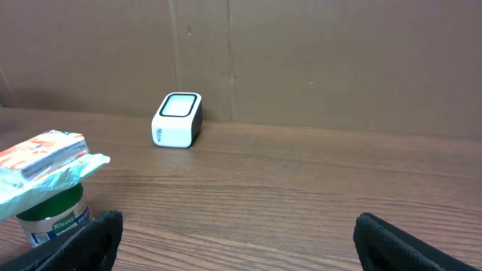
1. Say the depth of the small white boxy scanner.
[a] 800 millimetres
[b] 520 millimetres
[c] 337 millimetres
[b] 520 millimetres
2. 60 millimetres: is the small white boxy scanner wider than that?
[a] Yes
[b] No
[a] Yes
